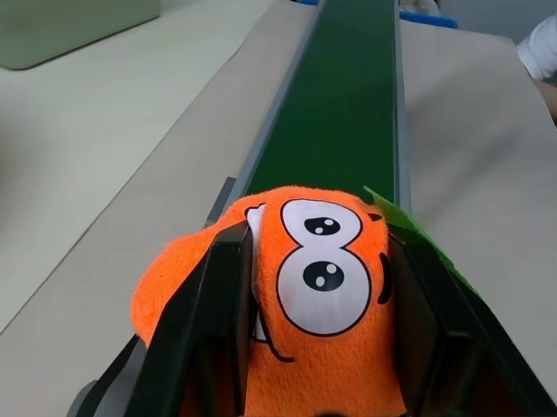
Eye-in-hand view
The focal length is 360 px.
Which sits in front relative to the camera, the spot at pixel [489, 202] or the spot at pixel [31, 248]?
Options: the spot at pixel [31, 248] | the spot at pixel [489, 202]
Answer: the spot at pixel [31, 248]
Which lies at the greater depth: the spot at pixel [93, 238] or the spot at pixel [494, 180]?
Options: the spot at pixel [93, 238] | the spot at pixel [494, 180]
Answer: the spot at pixel [494, 180]
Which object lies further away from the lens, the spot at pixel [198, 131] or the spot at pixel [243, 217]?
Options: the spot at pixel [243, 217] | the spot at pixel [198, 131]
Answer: the spot at pixel [198, 131]
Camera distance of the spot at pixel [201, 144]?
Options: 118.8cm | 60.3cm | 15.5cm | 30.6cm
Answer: 30.6cm
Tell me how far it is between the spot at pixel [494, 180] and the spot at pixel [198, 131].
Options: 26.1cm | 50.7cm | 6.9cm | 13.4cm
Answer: 26.1cm
